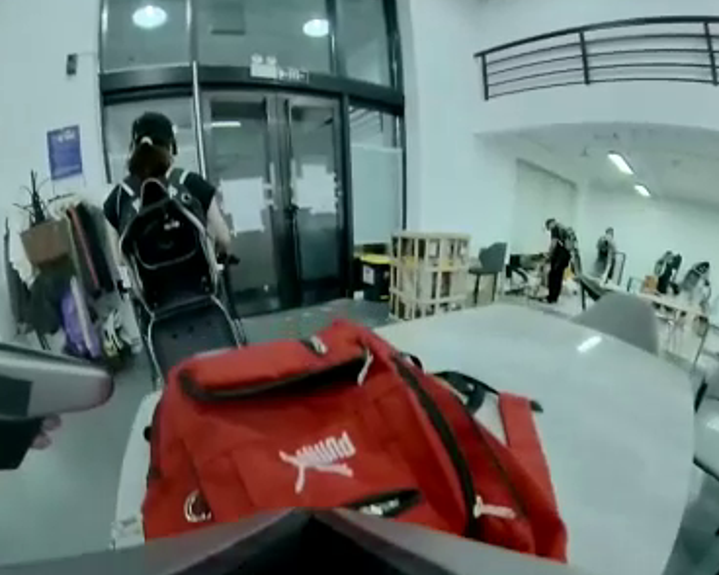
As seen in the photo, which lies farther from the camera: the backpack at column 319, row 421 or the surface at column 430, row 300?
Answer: the surface at column 430, row 300
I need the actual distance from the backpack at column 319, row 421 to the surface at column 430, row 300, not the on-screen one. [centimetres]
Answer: 259.4 centimetres
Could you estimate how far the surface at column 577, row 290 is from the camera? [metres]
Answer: 4.313 metres
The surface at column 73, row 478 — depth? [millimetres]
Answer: 869 millimetres
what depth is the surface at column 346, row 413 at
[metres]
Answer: 0.276 metres
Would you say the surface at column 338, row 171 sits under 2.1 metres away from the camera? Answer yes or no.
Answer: no
